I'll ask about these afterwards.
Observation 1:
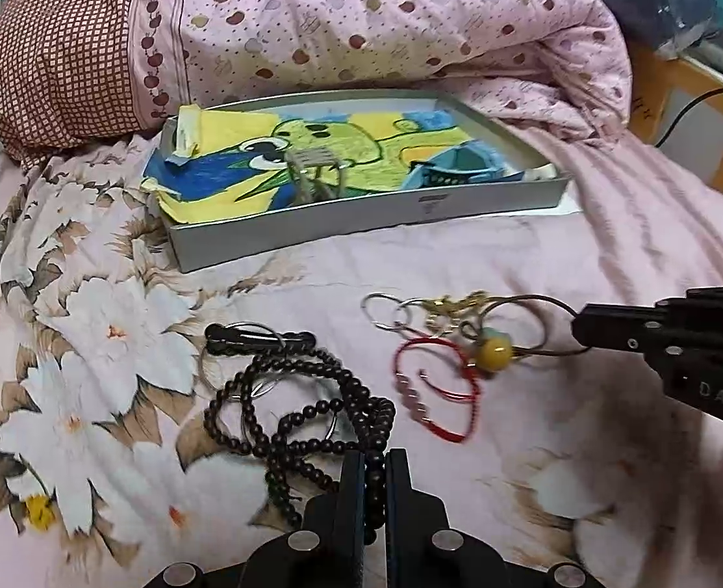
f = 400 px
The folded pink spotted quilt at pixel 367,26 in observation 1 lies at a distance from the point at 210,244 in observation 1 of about 32.3cm.
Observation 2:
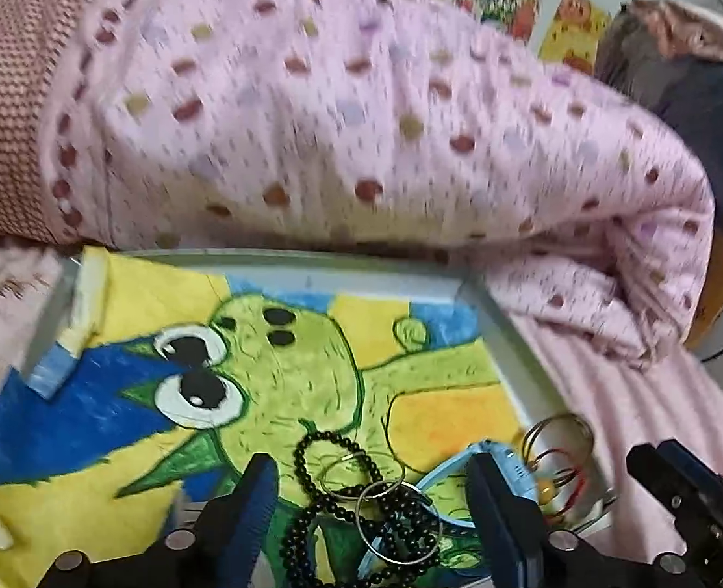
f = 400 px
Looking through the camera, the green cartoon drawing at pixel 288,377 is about 25.5cm away.
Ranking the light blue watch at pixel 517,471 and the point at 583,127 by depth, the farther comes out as the point at 583,127.
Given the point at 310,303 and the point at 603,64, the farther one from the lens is the point at 603,64.
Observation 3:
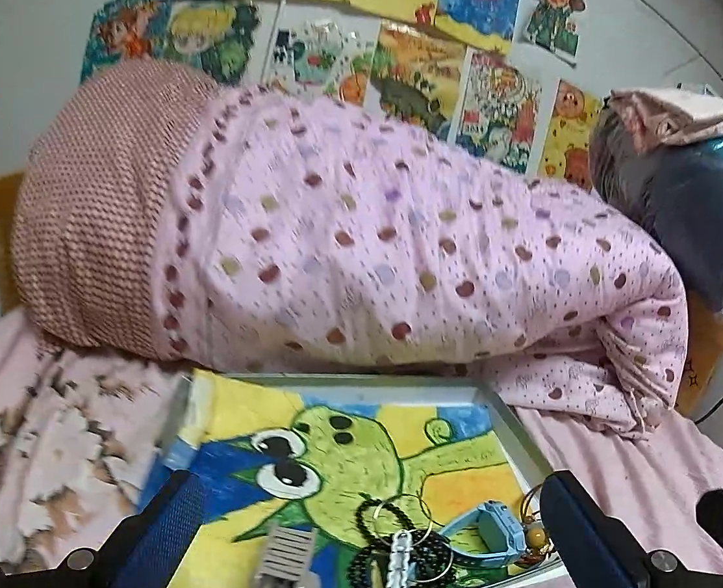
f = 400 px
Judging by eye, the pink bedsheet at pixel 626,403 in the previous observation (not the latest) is 32.5cm from the camera.
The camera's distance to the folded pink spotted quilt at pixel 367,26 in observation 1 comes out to 38.0cm.
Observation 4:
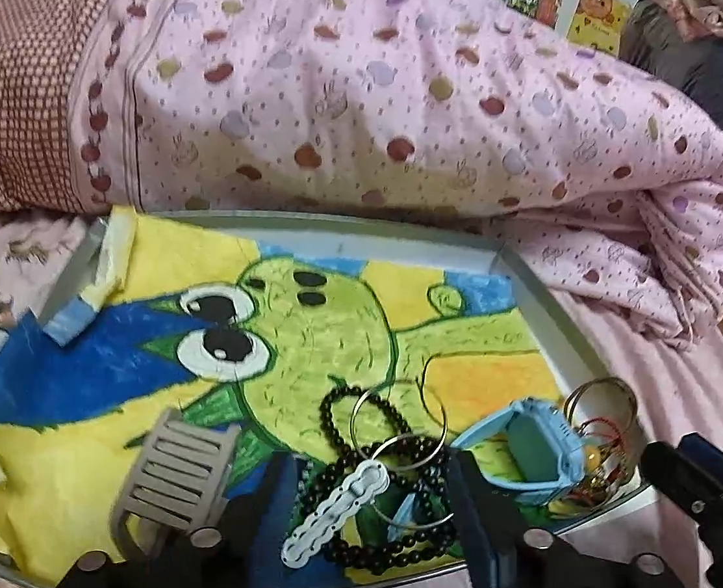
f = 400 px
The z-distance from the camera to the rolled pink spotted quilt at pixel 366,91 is 24.6cm.
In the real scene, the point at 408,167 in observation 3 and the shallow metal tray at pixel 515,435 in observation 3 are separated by 33.0cm, point to point.
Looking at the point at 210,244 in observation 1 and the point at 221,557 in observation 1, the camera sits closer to the point at 221,557 in observation 1.
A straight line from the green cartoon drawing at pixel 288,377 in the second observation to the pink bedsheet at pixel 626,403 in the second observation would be 32.5cm long.
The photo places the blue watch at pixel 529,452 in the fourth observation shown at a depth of 18.3cm.
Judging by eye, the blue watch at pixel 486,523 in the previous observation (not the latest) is 27.2cm from the camera.
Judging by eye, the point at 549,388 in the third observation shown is 47.5cm from the camera.
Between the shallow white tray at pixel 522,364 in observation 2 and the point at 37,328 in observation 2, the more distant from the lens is the shallow white tray at pixel 522,364 in observation 2.
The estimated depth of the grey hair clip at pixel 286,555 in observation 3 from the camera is 19.8cm.
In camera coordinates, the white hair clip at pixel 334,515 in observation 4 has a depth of 14.1cm.
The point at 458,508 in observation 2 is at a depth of 20.3cm.
